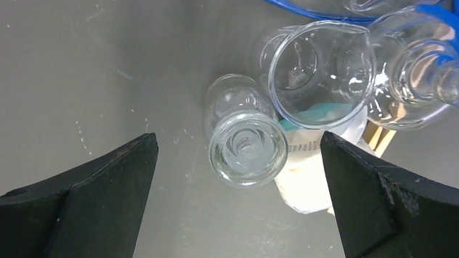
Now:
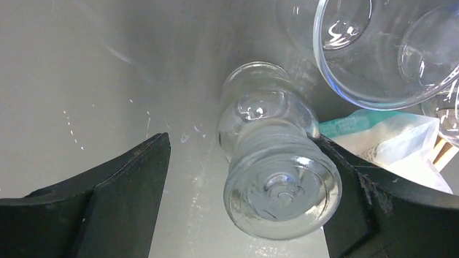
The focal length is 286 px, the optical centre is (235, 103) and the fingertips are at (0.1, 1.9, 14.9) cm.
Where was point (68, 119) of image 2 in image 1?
[79, 127]
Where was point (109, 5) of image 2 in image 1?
[116, 36]
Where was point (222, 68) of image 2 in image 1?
[206, 81]
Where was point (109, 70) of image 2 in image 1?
[114, 86]
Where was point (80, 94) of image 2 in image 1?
[90, 106]
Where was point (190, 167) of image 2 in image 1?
[181, 165]
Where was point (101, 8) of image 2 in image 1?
[110, 38]
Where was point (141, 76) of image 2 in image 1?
[140, 90]
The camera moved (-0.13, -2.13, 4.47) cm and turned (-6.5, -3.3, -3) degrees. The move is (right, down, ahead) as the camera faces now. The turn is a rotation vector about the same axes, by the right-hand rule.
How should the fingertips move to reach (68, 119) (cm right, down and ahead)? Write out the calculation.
Same point in image 1: (79, 127)
Lens distortion: small
With the camera's turn undone = (79, 127) rotated by (6.5, 3.3, 3) degrees = (100, 87)
Shift in x = 100 - 68 = 32 px
Pixels from centre = 100 - 235 = -135 px
Depth = (focal length * move right - pixels from centre * move ahead) / shift = (286 * (-0.13) - (-135) * 4.47) / 32 = (-37.18 - (-603.45)) / 32 = 566.27 / 32 = 17.7 cm
Right of the camera ~ -10.5 cm
Down from the camera ~ 1.0 cm
From the fingertips = (right, down, depth) - fingertips = (-10.5, 1.0, 17.7) - (0.1, 1.9, 14.9) = (-10.6, -0.9, 2.8) cm
Would closing now pinch that exact spot? no
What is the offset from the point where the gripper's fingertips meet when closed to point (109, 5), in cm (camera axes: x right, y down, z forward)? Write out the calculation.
Same point in image 1: (116, 36)
Lens distortion: small
With the camera's turn undone = (116, 36) rotated by (6.5, 3.3, 3) degrees = (136, -3)
Shift in x = 136 - 109 = 27 px
Pixels from centre = 136 - 235 = -99 px
Depth = (focal length * move right - pixels from centre * move ahead) / shift = (286 * (-0.13) - (-99) * 4.47) / 27 = (-37.18 - (-442.53)) / 27 = 405.35 / 27 = 15.0 cm
Right of the camera = (x - centre x) * depth / focal length = (109 - 235) * 15.0 / 286 = -6.6 cm
Down from the camera = (y - centre y) * depth / focal length = (5 - 103) * 15.0 / 286 = -5.1 cm
From the fingertips = (right, down, depth) - fingertips = (-6.6, -5.1, 15.0) - (0.1, 1.9, 14.9) = (-6.7, -7.0, 0.1) cm
Would closing now pinch that exact spot? no
